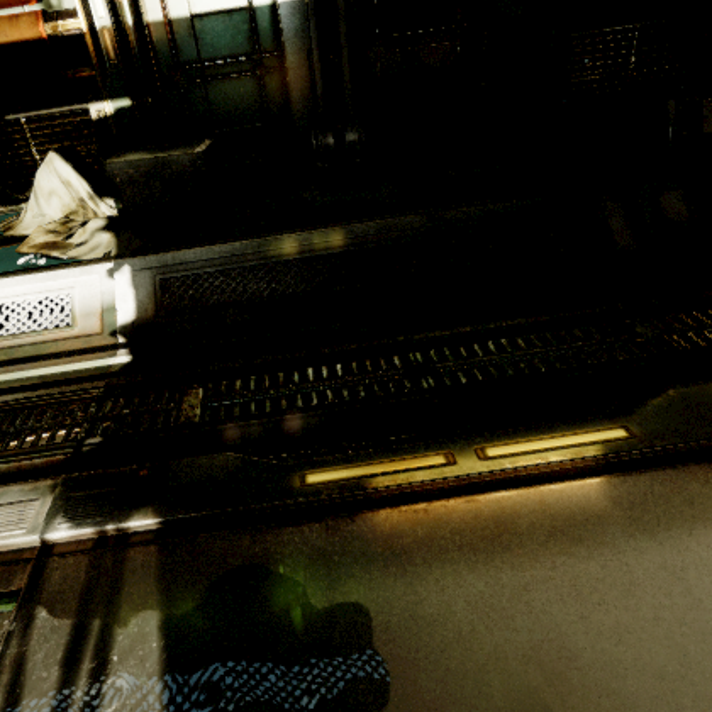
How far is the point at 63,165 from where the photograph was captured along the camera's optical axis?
4.13m

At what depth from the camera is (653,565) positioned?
200cm

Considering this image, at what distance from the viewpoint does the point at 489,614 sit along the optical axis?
1867 millimetres

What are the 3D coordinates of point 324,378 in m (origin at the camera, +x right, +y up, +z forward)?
(-0.19, -0.11, 2.95)

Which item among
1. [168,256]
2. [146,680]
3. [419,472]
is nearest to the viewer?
[146,680]

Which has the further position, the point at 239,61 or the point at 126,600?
the point at 239,61

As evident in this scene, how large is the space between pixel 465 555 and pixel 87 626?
1354 millimetres

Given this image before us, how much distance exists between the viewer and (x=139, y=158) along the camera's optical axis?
3.89 m

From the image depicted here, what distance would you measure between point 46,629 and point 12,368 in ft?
6.68

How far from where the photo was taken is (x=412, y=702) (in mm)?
1655

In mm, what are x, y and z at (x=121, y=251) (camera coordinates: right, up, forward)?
(-1660, 739, 3598)

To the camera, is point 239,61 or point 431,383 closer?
point 431,383

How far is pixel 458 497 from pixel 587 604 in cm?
55

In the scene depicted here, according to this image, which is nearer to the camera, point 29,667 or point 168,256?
point 29,667

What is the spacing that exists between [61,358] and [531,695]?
10.1 feet

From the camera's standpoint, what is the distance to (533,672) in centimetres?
172

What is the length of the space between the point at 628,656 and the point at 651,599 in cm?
23

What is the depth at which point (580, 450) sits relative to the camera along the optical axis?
239cm

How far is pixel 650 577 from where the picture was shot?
1961mm

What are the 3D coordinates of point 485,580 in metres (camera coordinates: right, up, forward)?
(0.42, -0.75, 1.96)

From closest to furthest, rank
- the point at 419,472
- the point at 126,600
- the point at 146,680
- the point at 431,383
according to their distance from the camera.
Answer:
the point at 146,680, the point at 126,600, the point at 419,472, the point at 431,383

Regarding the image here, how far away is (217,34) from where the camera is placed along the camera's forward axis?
4429 mm

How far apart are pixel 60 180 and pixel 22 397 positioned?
207 centimetres
